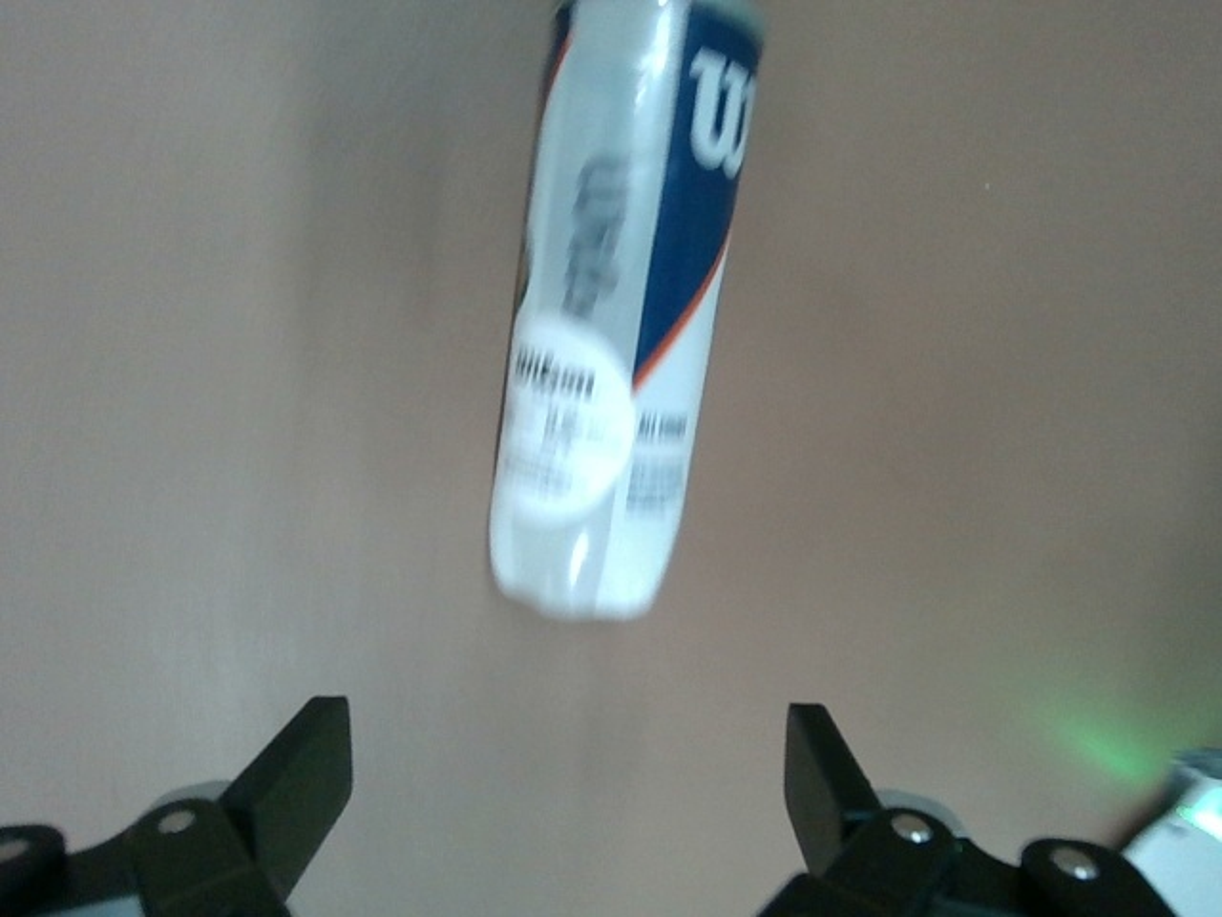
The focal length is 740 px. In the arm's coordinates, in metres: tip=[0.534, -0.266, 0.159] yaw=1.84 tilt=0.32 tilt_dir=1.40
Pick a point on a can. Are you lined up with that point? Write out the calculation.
Can: at (623, 325)
Where the gripper would land: (493, 558)
Error right in the picture ≈ 0.044 m
Error up in the picture ≈ 0.088 m
Picture right, in the arm's axes = (cos(yaw), sin(yaw)) = (cos(1.84), sin(1.84)) = (-0.266, 0.964)
Picture up, in the arm's axes = (-sin(yaw), cos(yaw)) = (-0.964, -0.266)
Move = error right × picture right + error up × picture up = 0.044 × (-0.266, 0.964) + 0.088 × (-0.964, -0.266) = (-0.097, 0.019) m
Goal = tip + move = (0.534, -0.266) + (-0.097, 0.019) = (0.437, -0.247) m
Distance to move = √((-0.097)² + 0.019²) = 0.099 m
Lined up (within 0.02 m)? 0.099 ≥ 0.02, so no
